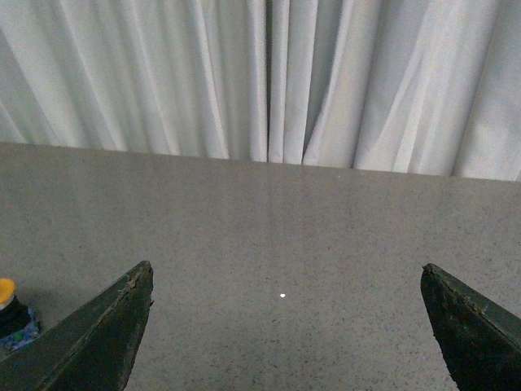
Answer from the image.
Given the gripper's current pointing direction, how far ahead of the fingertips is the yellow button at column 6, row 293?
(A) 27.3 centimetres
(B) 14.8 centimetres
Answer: (B)
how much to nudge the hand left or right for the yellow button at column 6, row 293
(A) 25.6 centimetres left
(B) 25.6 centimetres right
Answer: (A)
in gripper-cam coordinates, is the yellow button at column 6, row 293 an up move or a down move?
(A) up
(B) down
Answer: (B)
